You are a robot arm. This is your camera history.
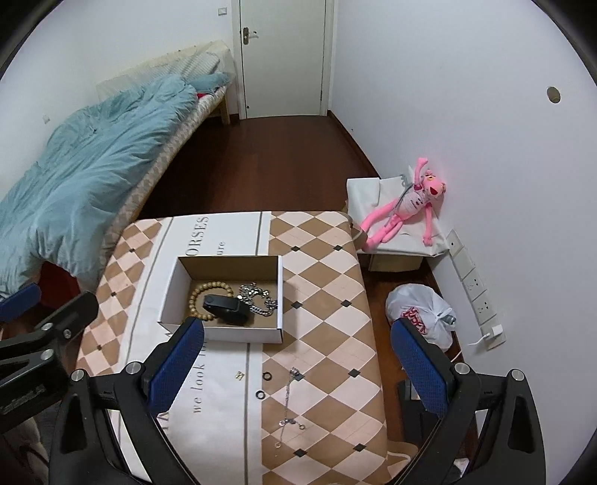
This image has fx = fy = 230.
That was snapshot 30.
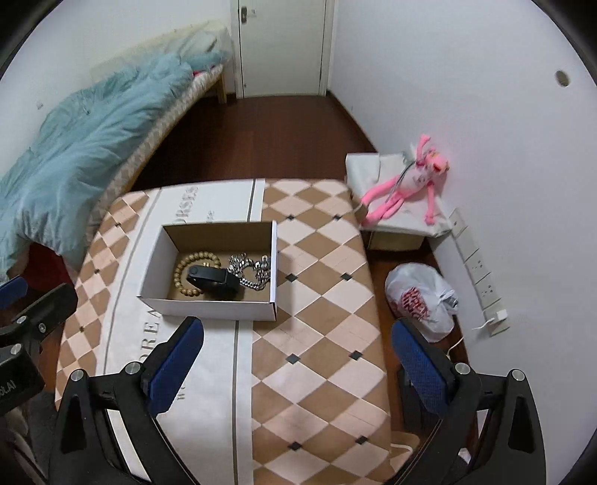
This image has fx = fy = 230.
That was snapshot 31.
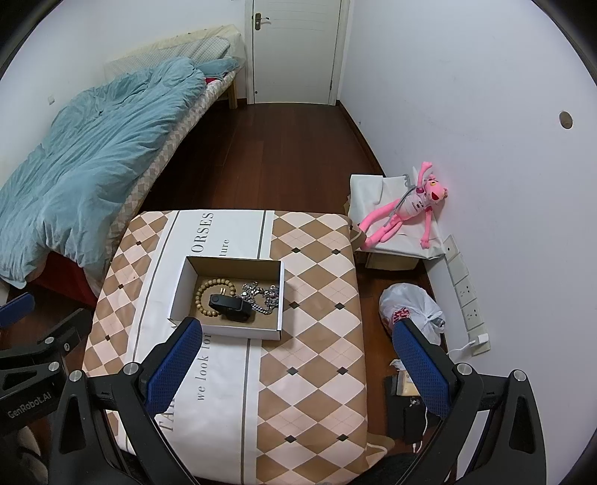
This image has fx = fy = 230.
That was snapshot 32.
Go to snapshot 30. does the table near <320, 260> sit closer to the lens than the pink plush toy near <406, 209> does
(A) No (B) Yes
B
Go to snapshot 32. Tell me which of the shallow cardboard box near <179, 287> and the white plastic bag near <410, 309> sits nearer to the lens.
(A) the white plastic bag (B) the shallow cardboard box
B
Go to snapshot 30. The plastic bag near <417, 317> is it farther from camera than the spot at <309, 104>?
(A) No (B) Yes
A
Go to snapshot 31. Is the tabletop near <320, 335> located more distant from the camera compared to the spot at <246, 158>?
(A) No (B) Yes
A
